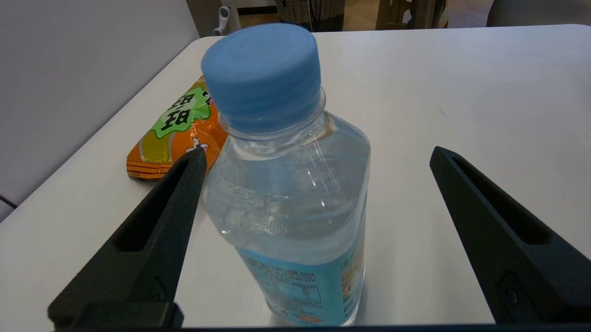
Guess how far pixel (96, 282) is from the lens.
Roughly 2.6 in.
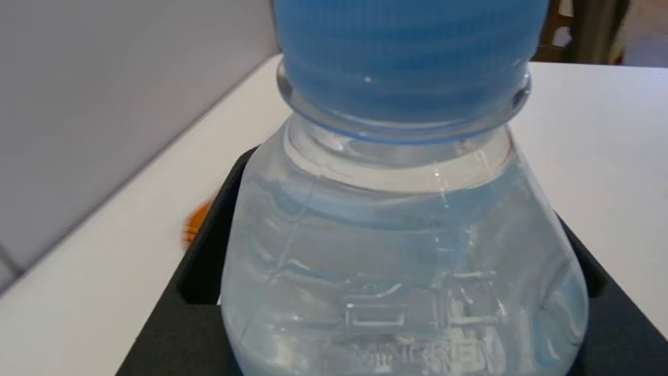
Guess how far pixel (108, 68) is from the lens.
Roughly 14.7 in.
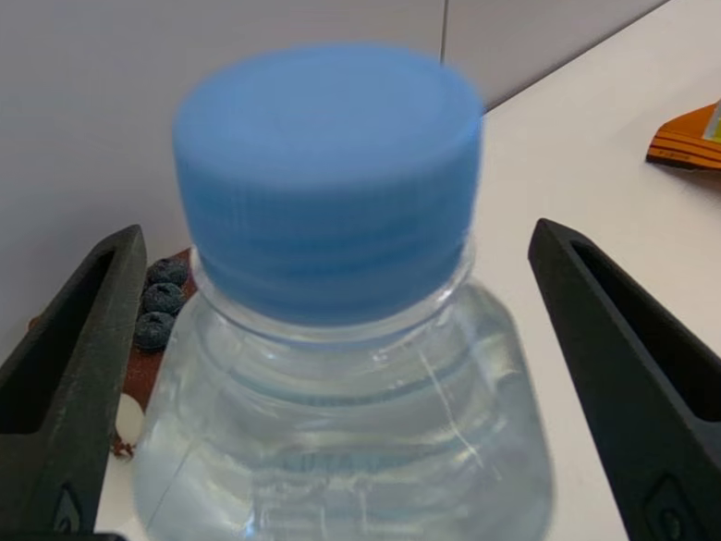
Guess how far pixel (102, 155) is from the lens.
Roughly 9.1 in.
